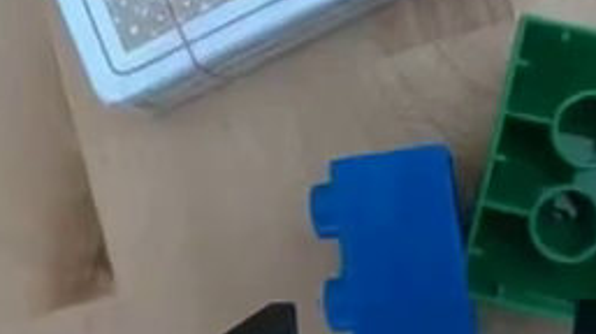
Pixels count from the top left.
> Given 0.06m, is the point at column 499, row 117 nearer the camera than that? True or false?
False.
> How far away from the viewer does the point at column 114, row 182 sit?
About 0.161m.
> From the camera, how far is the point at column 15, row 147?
About 0.166m.
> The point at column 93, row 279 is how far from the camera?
About 0.161m.
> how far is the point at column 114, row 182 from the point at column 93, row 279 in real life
About 0.021m.
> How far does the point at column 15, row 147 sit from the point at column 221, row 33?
About 0.059m.
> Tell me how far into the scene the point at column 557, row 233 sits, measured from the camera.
About 0.120m.
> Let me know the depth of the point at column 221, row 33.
About 0.137m.
